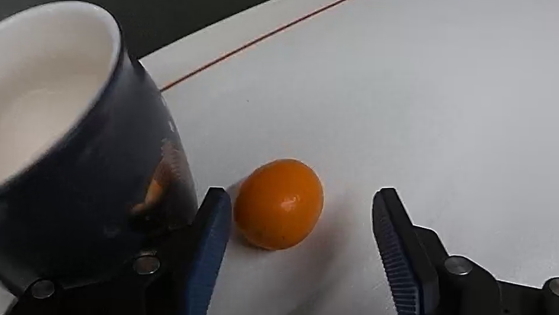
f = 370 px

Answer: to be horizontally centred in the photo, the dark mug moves right.
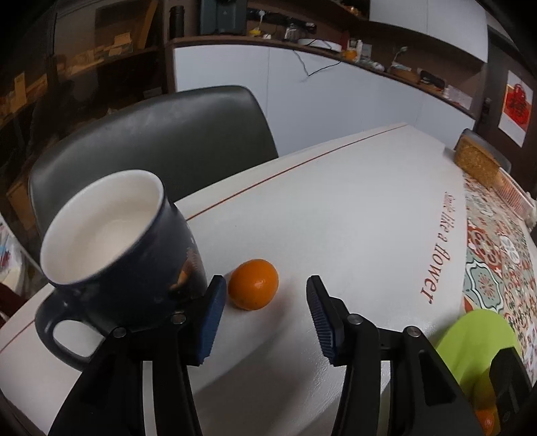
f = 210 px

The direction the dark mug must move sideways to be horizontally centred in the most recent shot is right.
